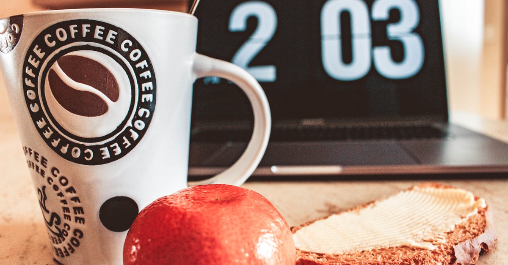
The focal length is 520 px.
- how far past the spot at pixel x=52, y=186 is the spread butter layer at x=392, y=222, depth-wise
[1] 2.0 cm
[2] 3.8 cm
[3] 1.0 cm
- 2
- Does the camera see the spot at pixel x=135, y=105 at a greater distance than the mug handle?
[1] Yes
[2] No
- 2
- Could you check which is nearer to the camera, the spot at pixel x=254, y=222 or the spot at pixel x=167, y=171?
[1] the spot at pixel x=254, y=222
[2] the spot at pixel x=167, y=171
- 1
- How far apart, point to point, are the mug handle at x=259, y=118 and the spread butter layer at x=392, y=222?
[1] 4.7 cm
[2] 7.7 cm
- 2
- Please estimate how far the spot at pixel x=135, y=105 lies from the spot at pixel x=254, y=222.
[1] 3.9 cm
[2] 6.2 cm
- 2
